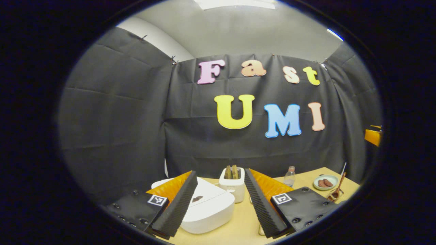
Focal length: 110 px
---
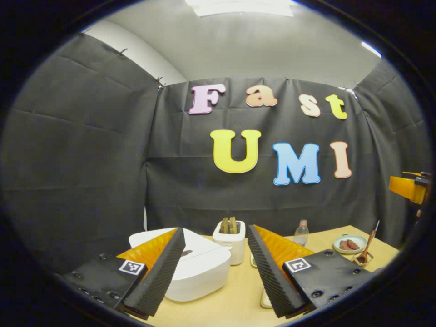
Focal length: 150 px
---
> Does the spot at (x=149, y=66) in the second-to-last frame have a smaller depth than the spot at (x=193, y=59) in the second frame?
Yes.
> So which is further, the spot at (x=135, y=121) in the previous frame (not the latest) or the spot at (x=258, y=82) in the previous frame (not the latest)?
The spot at (x=258, y=82) in the previous frame (not the latest).
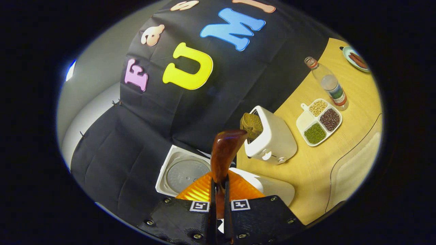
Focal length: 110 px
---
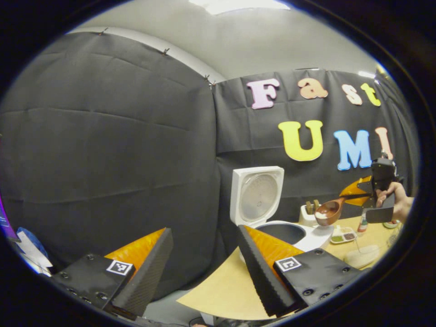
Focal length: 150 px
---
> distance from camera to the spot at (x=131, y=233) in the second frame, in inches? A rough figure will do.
Approx. 33 inches.
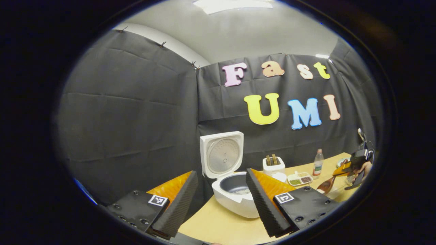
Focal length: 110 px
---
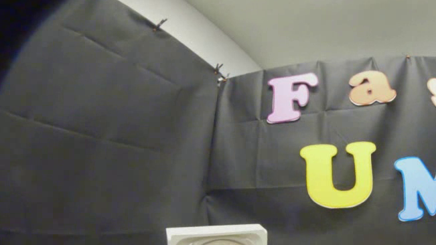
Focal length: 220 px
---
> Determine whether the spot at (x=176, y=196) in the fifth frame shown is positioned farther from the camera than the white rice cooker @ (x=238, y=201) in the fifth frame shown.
No.
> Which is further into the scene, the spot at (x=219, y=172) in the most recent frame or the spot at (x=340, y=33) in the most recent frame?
The spot at (x=340, y=33) in the most recent frame.
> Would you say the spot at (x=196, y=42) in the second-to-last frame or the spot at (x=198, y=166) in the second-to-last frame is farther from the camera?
The spot at (x=196, y=42) in the second-to-last frame.
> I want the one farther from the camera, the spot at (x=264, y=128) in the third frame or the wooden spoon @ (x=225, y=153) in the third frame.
The spot at (x=264, y=128) in the third frame.
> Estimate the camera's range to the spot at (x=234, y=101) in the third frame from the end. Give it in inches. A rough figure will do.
Approx. 49 inches.
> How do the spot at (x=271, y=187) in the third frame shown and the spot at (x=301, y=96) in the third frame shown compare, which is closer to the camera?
The spot at (x=271, y=187) in the third frame shown.
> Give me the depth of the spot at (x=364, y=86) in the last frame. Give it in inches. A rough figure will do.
Approx. 36 inches.
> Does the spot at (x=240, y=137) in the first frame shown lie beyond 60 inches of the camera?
No.
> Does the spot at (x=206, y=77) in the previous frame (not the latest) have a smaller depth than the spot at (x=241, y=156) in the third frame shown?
No.
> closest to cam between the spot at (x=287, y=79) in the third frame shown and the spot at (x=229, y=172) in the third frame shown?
The spot at (x=229, y=172) in the third frame shown.
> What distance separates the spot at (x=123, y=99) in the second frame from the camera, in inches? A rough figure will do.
Approx. 34 inches.
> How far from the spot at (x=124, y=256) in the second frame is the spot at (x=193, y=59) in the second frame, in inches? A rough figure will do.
Approx. 130 inches.
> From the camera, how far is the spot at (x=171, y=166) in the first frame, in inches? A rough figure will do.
Approx. 38 inches.
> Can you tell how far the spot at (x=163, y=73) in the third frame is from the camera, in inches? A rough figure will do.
Approx. 24 inches.
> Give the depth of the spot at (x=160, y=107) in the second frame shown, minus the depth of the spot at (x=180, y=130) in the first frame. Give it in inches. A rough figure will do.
9 inches.
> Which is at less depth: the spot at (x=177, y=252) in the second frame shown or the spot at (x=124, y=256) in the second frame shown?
The spot at (x=124, y=256) in the second frame shown.
